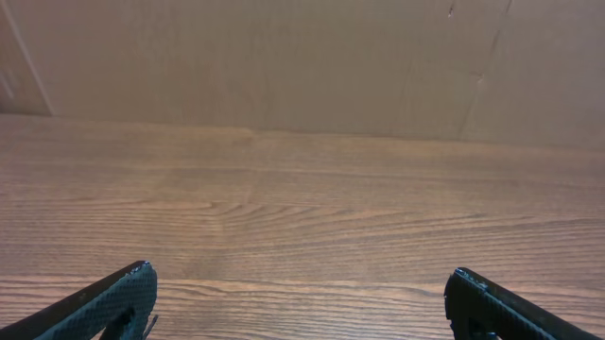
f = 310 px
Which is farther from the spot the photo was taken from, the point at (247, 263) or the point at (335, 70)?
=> the point at (335, 70)
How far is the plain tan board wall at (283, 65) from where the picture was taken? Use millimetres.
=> around 548 mm
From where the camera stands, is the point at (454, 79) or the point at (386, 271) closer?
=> the point at (386, 271)
